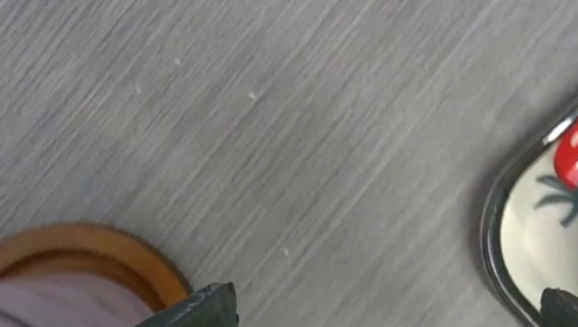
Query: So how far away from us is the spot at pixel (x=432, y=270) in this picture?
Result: 26.0 cm
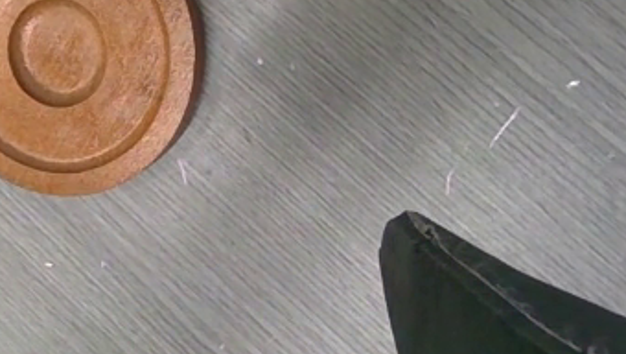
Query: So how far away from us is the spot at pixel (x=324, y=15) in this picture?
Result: 27.8 cm
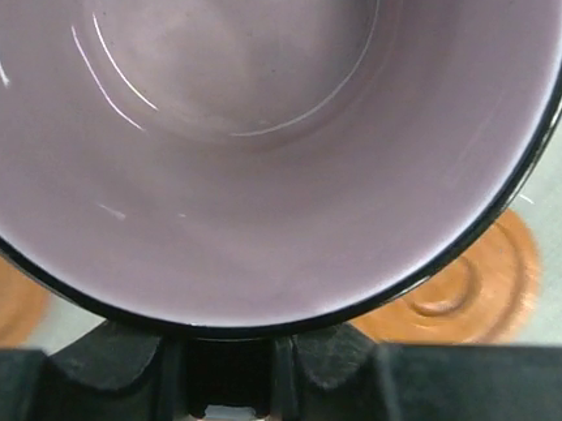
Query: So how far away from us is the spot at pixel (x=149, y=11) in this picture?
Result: 14.3 cm
